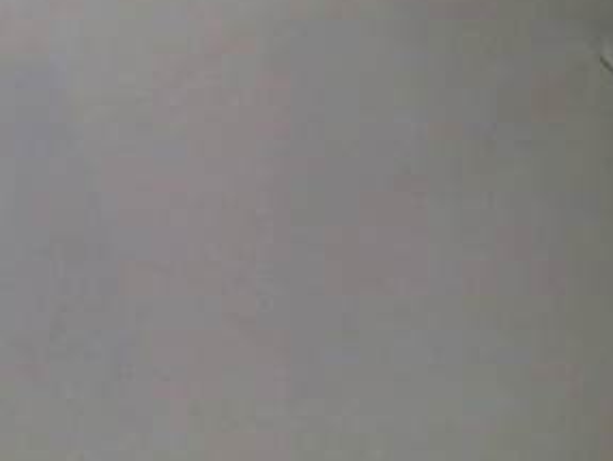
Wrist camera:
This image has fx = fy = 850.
The spot at <422, 22> has a depth from the camera of 11.1 inches.
The distance from the camera to the spot at <386, 304> comes out to 8.0 inches.
Of the spot at <284, 233> and the spot at <224, 44>, the more distant from the viewpoint is the spot at <224, 44>.
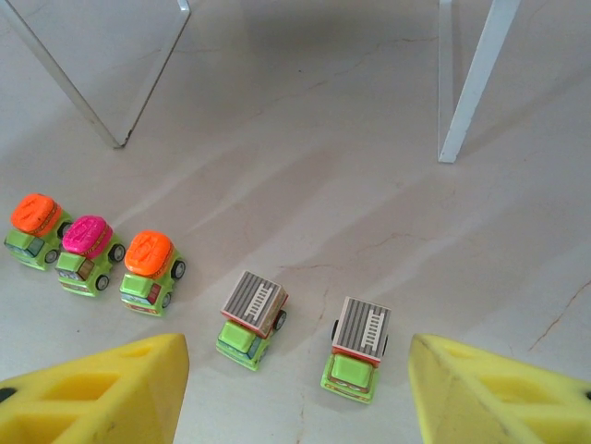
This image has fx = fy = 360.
The spot at <486, 146> has a depth from the camera of 11.0 inches.
The distance from the camera to the spot at <171, 129> comes out to 13.0 inches.
Of the spot at <575, 289> and the spot at <523, 47>, the more distant from the viewpoint is the spot at <523, 47>.
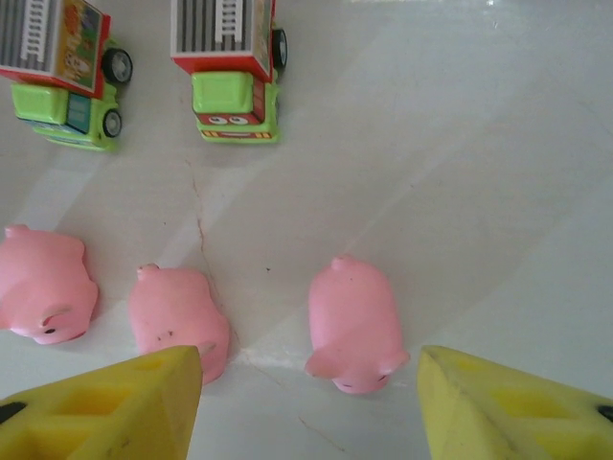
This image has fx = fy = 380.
The spot at <127, 105> has a depth from the camera of 6.0 inches.
The distance from the camera to the spot at <584, 136> comes out to 5.0 inches.
